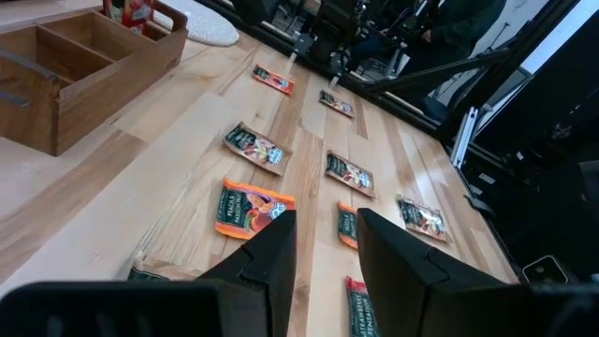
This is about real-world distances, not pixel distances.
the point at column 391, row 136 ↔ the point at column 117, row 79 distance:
50.4 cm
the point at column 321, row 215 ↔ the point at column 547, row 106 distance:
278.9 cm
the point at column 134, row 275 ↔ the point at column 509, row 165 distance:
90.3 cm
